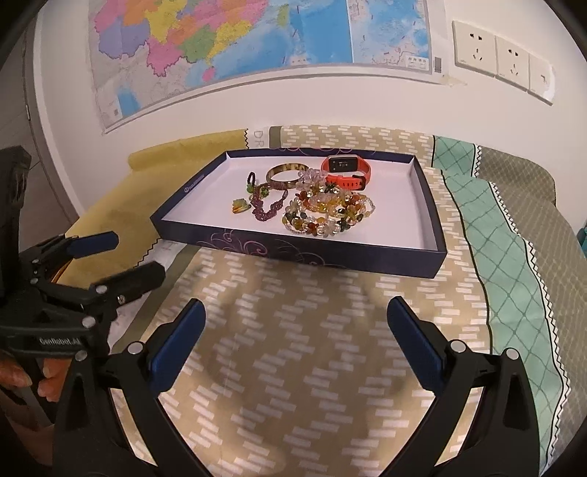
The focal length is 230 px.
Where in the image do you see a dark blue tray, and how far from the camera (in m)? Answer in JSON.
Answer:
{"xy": [304, 252], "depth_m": 0.181}

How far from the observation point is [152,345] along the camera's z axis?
6.6 centimetres

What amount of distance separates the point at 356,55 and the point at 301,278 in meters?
0.351

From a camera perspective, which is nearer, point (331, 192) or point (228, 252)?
point (228, 252)

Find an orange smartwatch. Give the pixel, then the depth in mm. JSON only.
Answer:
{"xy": [347, 167], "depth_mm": 296}

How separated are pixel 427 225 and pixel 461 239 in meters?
0.044

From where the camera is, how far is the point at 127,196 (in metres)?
0.369

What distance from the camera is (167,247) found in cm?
23.0

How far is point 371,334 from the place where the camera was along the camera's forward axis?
0.136 m

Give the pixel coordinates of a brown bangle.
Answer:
(286,174)

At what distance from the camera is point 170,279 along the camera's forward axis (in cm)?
19.4

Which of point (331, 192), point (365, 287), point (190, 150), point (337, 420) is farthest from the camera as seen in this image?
point (190, 150)

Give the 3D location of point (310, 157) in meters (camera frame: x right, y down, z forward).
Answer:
(0.022, -0.114, 0.315)

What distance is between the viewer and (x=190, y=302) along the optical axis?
0.100 m

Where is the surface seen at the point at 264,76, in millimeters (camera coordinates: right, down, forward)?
(-57, -289, 331)

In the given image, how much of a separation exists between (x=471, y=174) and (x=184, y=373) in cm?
48.1

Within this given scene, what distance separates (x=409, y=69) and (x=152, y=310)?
471mm

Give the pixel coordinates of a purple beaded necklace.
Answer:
(269, 207)

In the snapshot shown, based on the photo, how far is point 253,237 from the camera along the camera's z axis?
186 mm

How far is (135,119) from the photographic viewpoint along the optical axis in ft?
1.484

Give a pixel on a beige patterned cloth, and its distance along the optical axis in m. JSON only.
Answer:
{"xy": [312, 348], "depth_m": 0.136}

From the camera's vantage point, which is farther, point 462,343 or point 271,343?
point 271,343
